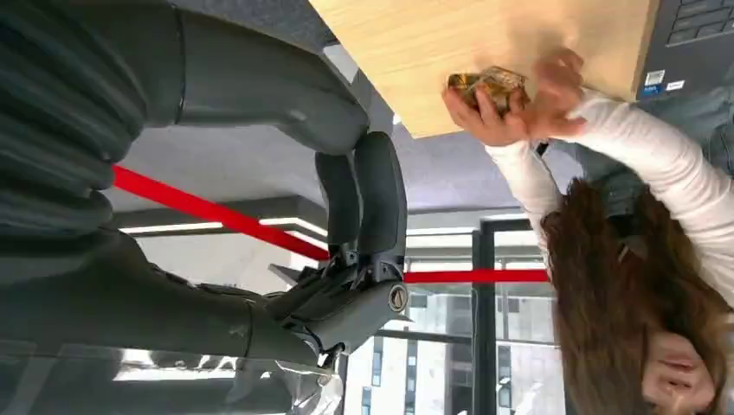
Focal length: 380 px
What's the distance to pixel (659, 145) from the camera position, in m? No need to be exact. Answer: Roughly 0.48 metres.
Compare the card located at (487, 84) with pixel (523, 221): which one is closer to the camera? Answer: The card located at (487, 84).
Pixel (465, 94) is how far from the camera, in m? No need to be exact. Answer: Roughly 0.49 metres.
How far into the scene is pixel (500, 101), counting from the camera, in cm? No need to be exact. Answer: Roughly 51 centimetres.
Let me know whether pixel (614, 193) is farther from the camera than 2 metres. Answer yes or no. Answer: No.
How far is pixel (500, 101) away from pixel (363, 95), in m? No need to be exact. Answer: Roughly 1.07 metres.
